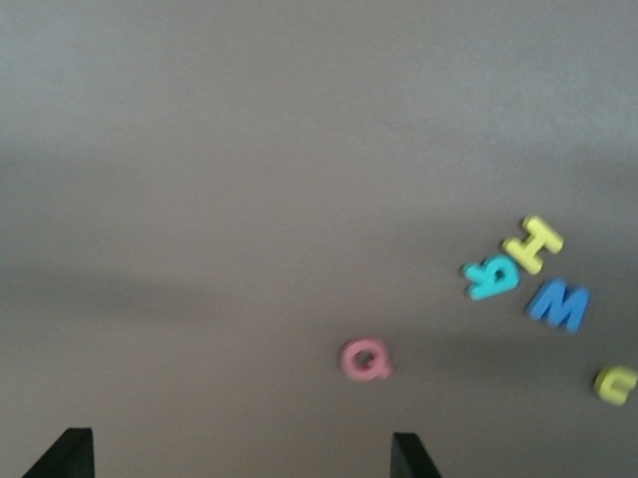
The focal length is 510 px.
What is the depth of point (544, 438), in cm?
40.2
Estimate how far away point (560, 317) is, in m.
0.370
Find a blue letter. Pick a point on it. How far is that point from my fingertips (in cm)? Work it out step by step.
Where the fingertips would meet: pixel (243, 456), depth: about 16.4 cm
Blue letter: pixel (559, 305), depth: about 36.8 cm
Forward = object depth - fingertip depth = 36.8 - 16.4 = 20.4 cm
Right of the fingertips: about 21.9 cm
Down from the fingertips: about -3.3 cm
Straight-line distance = sqrt(forward^2 + right^2 + down^2) = sqrt(20.4^2 + 21.9^2 + (-3.3)^2) = 30.1 cm
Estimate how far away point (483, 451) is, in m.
0.406
